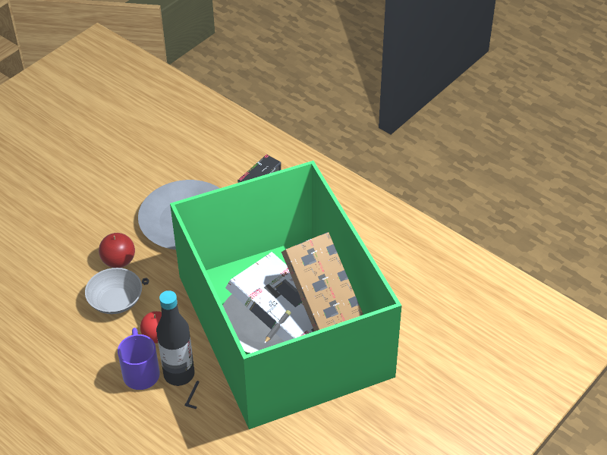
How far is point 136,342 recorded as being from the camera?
2241 mm

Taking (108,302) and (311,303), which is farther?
(108,302)

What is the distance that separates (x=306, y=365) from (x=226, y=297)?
340mm

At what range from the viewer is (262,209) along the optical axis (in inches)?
93.42

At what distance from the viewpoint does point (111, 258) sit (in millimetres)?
2400

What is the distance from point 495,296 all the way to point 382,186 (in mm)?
1346

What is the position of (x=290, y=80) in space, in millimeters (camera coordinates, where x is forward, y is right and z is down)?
(4045, -46, -506)

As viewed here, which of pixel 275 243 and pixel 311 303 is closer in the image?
pixel 311 303

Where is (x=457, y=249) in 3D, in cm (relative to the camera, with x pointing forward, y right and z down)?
(247.3, 32.4, 4.7)

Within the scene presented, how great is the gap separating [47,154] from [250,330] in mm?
697

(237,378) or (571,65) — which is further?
(571,65)

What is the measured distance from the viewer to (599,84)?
401.7 cm

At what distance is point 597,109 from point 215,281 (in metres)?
1.976

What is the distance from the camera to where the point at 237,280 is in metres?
2.253

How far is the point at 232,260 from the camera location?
2447 mm

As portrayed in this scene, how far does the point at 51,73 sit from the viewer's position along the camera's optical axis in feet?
9.401

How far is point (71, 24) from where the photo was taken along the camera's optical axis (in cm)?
311.1
